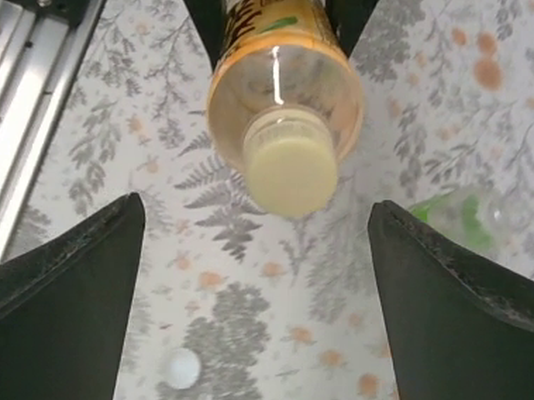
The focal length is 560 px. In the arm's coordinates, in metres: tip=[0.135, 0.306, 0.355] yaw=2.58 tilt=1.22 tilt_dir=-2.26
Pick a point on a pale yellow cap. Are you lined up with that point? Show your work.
Pale yellow cap: pixel (293, 168)
Going straight down, the gripper lands at: (127, 290)
Offset right in the picture ≈ 0.017 m
Offset up in the picture ≈ 0.018 m
Picture right, in the arm's axes = (cos(yaw), sin(yaw)) = (cos(2.58), sin(2.58)) = (-0.846, 0.533)
Picture up, in the arm's axes = (-sin(yaw), cos(yaw)) = (-0.533, -0.846)
Move = offset right × picture right + offset up × picture up = 0.017 × (-0.846, 0.533) + 0.018 × (-0.533, -0.846) = (-0.024, -0.006) m
New position = tip + move = (0.135, 0.306) + (-0.024, -0.006) = (0.111, 0.300) m
Distance to move = √((-0.024)² + (-0.006)²) = 0.025 m
Lined up (within 0.02 m)? 0.025 ≥ 0.02, so no
